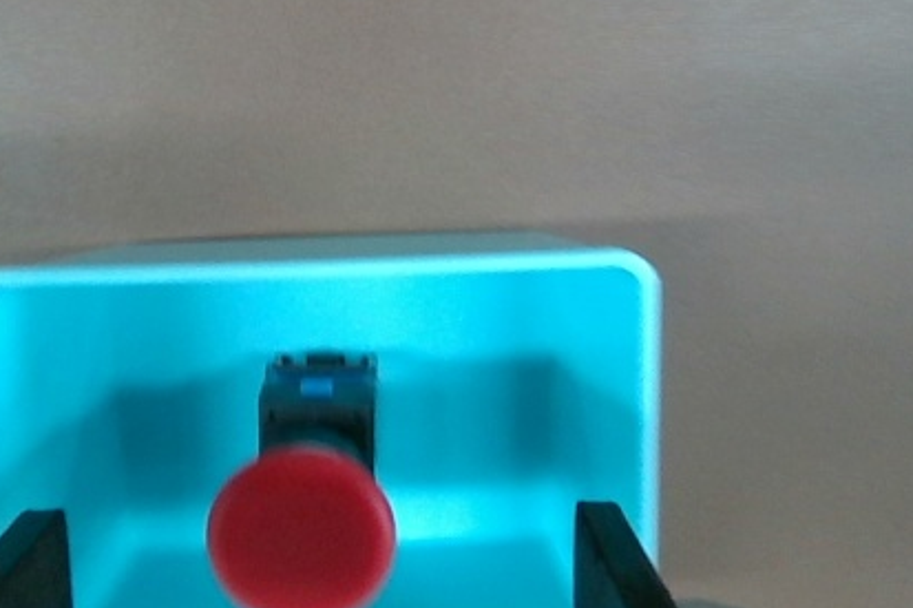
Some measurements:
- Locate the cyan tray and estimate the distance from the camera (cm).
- (310, 295), 24.5 cm
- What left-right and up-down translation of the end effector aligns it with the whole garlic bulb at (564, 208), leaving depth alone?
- not in this picture
